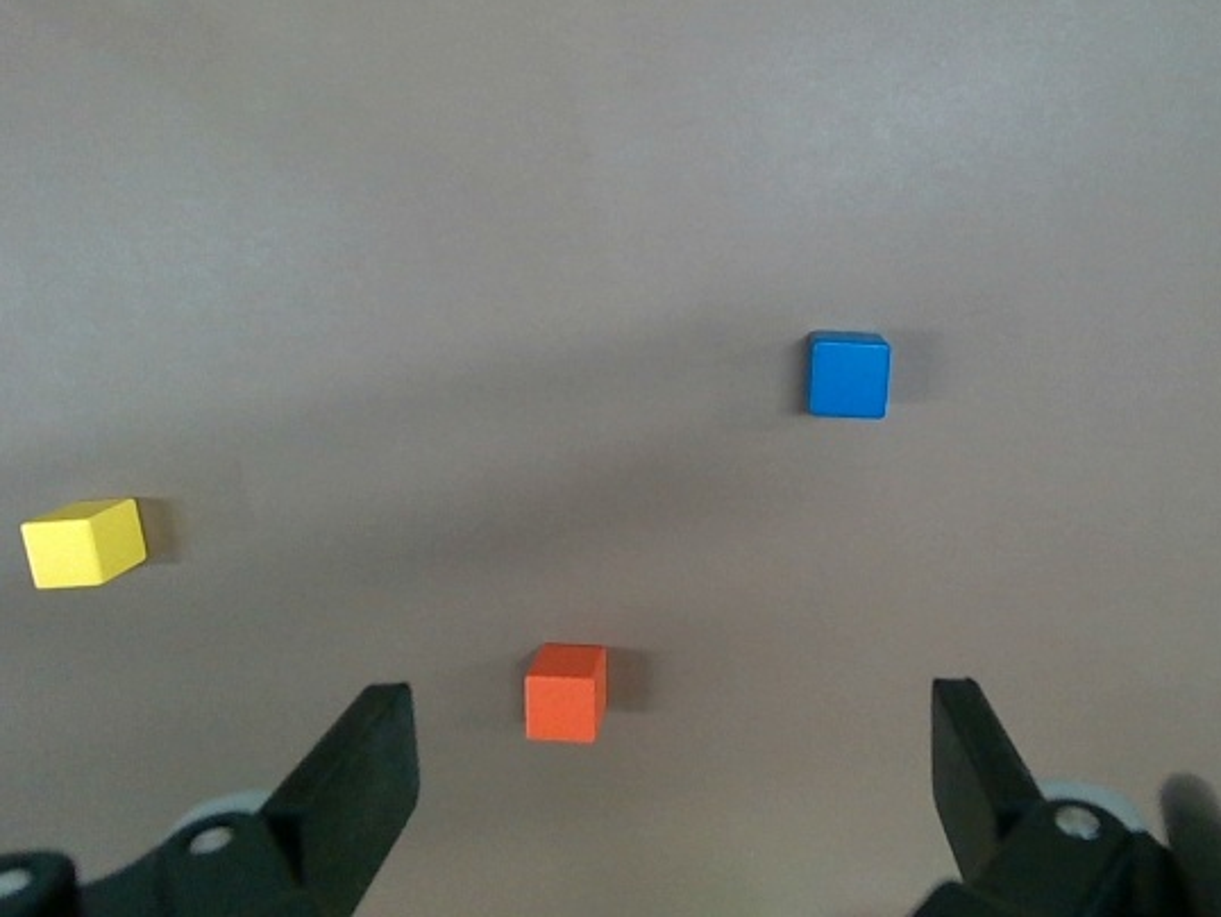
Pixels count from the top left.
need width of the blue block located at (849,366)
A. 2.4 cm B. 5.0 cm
B
